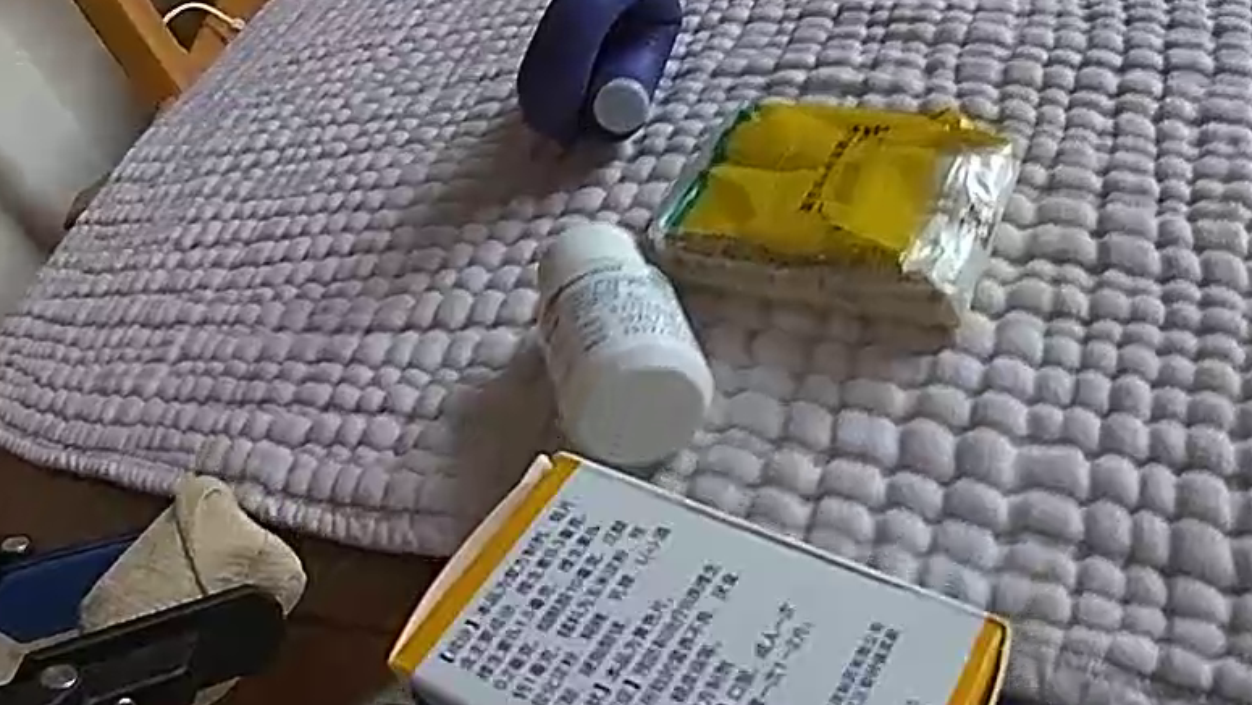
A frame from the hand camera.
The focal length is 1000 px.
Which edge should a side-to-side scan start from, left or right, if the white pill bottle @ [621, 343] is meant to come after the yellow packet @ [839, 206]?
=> Right
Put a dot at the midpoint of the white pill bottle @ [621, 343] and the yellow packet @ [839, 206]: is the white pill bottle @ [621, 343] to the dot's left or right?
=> Left
